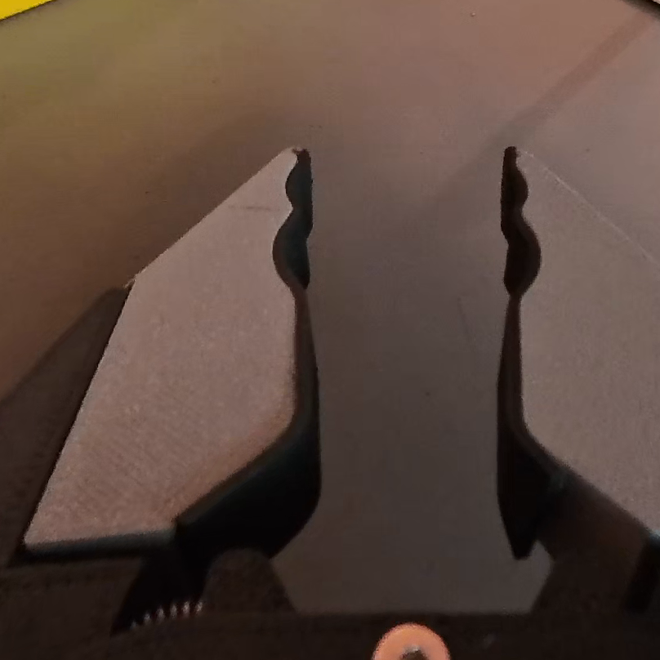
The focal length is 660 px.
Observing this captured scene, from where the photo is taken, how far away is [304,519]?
0.084 m

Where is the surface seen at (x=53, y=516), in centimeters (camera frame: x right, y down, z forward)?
(-2.6, 1.7, 7.2)

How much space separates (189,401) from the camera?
0.081 meters

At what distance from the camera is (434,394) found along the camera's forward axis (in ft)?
0.603

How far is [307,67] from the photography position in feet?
0.850

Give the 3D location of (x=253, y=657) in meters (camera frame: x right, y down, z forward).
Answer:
(-0.005, 0.024, 0.056)

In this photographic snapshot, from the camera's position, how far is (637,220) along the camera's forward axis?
189mm

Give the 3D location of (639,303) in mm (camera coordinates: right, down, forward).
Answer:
(43, -4, 87)

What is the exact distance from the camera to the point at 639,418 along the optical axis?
0.242 feet

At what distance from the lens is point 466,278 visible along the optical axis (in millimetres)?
197

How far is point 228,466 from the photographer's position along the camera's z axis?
7.4 cm

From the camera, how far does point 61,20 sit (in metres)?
0.320
